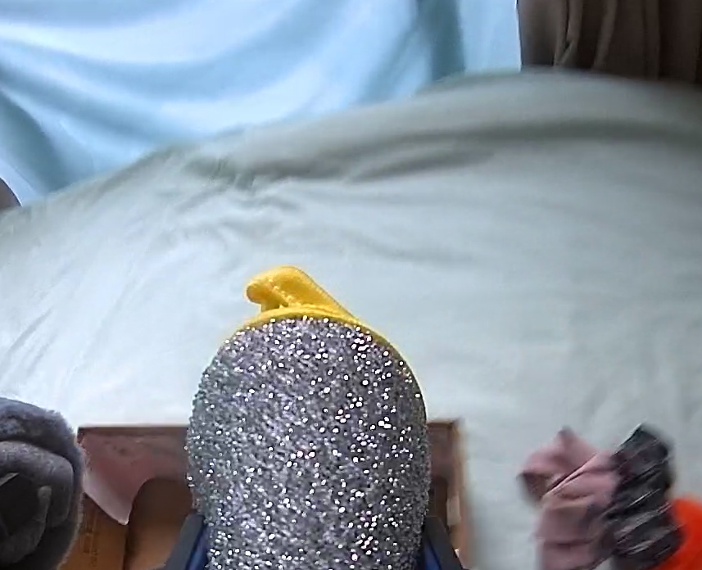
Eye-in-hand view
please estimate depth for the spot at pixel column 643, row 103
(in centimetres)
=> 56.5 cm
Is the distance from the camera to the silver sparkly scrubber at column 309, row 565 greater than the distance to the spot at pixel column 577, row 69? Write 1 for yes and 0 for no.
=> 0
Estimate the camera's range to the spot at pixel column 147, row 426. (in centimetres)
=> 34.7 cm
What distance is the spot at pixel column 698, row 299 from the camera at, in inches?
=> 16.1 in
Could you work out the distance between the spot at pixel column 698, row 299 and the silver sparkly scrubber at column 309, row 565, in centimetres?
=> 47.8 cm
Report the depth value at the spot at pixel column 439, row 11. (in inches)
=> 31.6 in
